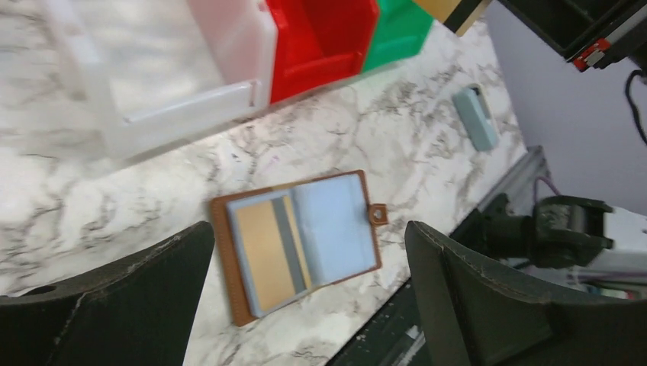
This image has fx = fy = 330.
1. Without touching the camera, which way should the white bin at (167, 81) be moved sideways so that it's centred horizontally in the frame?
Right
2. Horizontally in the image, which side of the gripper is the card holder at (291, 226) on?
Left
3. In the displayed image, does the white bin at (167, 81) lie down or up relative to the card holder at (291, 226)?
Up
